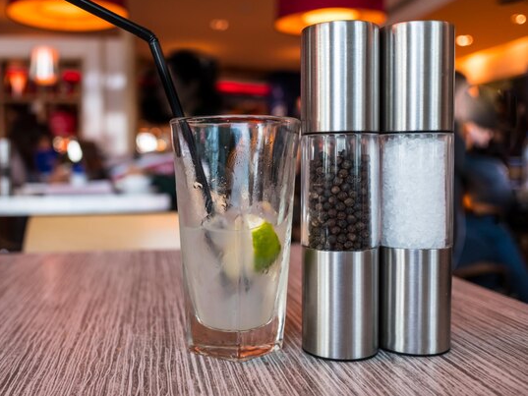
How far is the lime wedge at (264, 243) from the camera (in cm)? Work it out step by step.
Endpoints: (264, 221), (268, 269)
Physical size ≈ 3.9 cm
Apparent size = √((268 - 264)² + (269 - 221)²) = 48 px
Focal length ≈ 570 px
Depth = focal length · physical size / apparent size = 570 · 3.9 / 48 = 46.3 cm
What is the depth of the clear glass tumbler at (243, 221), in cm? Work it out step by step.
Endpoints: (234, 115), (234, 358)
Physical size ≈ 19.7 cm
Apparent size = 358 - 115 = 243 px
Depth = focal length · physical size / apparent size = 570 · 19.7 / 243 = 46.2 cm
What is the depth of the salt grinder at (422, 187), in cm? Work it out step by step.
Endpoints: (418, 21), (416, 355)
Physical size ≈ 27.4 cm
Apparent size = √((418 - 416)² + (355 - 21)²) = 334 px
Depth = focal length · physical size / apparent size = 570 · 27.4 / 334 = 46.8 cm
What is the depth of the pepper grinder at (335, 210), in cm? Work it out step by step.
Endpoints: (339, 20), (339, 360)
Physical size ≈ 27.0 cm
Apparent size = 360 - 20 = 340 px
Depth = focal length · physical size / apparent size = 570 · 27.0 / 340 = 45.3 cm
